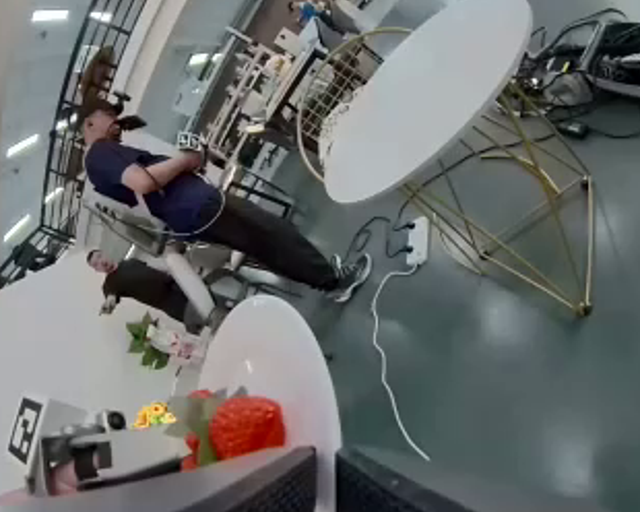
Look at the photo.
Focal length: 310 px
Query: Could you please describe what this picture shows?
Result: A tilted wide-angle view of an indoor workspace shows two people, white tables, cables on a grey-green floor, and a bright red strawberry-like object near the gripper.
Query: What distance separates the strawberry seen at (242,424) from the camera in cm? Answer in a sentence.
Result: It's 13.0 centimetres away.
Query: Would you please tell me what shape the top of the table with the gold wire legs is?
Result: The tabletop looks rounded, appearing as an oval from this angle.
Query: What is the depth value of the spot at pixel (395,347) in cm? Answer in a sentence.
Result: It's roughly 118.1 centimetres from the lens.
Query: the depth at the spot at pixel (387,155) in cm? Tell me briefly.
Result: Looks like 48.7 centimetres.
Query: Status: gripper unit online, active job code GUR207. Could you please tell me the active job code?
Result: GUR207
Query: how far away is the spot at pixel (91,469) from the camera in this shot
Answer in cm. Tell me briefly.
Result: 15.9 centimetres, roughly.
